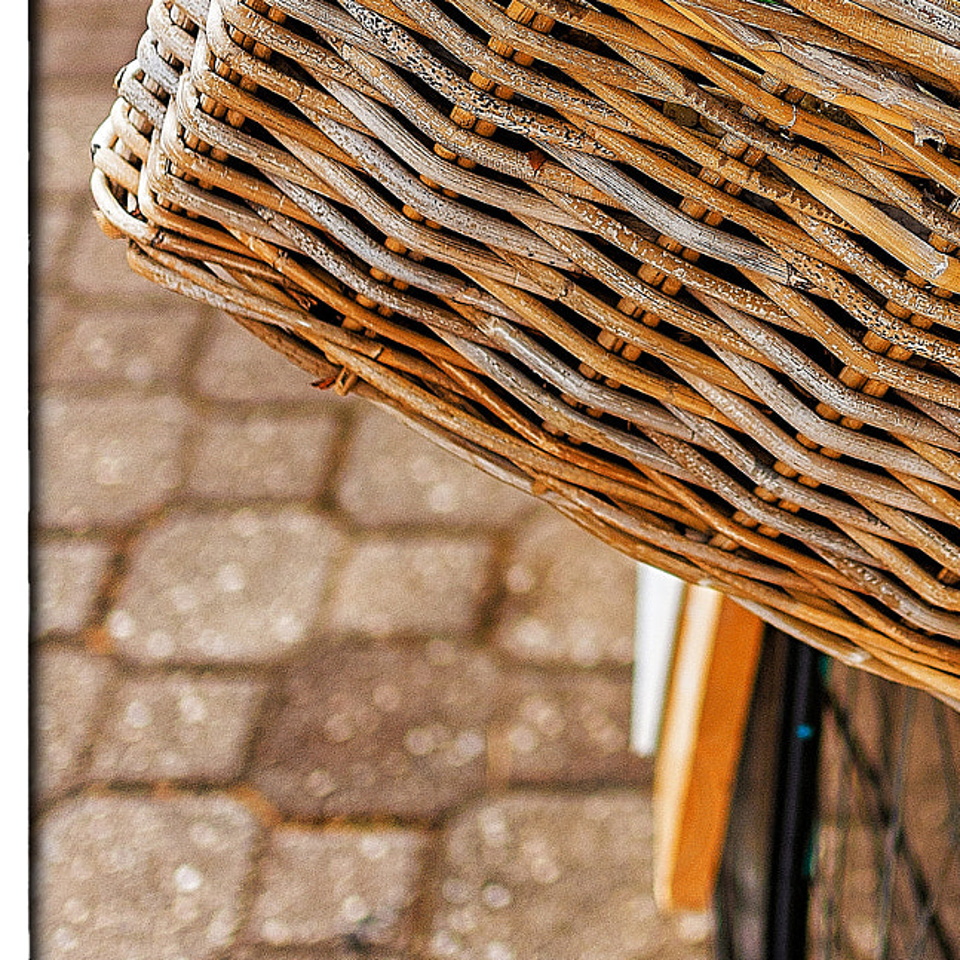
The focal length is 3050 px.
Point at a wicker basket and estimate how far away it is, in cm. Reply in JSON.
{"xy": [772, 128], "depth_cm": 82.1}
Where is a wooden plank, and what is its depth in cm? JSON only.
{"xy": [701, 745], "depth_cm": 130.0}
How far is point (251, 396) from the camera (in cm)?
182.5
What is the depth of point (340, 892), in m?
1.554
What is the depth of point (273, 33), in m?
0.853
